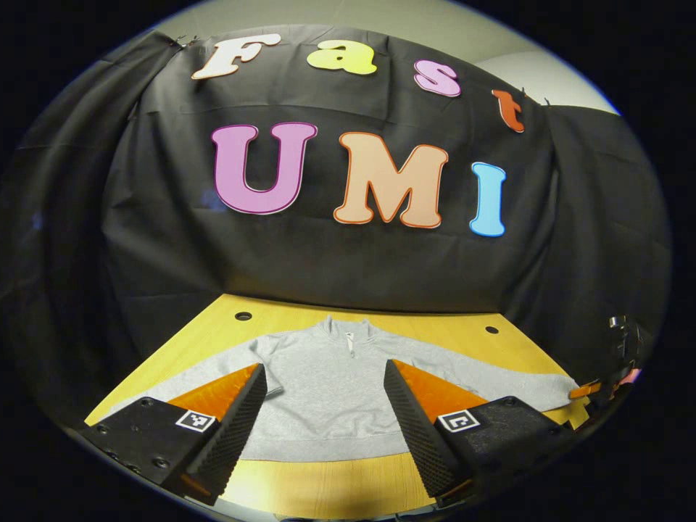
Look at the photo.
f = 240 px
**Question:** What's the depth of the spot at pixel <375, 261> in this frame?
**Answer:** Around 68.2 centimetres.

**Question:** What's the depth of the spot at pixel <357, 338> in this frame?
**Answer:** Around 57.6 centimetres.

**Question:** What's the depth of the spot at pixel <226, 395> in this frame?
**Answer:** Around 8.6 centimetres.

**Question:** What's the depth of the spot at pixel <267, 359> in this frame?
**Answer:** Around 44.7 centimetres.

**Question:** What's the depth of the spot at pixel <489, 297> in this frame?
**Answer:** Around 74.7 centimetres.

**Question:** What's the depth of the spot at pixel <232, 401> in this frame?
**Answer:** Around 8.2 centimetres.

